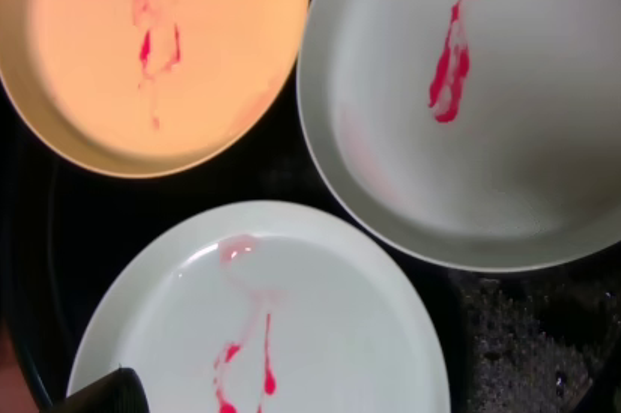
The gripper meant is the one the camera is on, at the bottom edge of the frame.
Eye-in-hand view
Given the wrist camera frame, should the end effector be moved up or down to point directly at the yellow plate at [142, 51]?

Up, in the image.

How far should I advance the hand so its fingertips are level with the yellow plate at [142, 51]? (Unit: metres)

0.204 metres from the fingertips.

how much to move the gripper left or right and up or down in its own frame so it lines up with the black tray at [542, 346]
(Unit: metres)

It's 0.073 metres right and 0.064 metres down.

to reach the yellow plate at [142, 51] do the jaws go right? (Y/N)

N.

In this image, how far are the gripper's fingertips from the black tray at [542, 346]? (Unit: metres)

roughly 0.137 metres

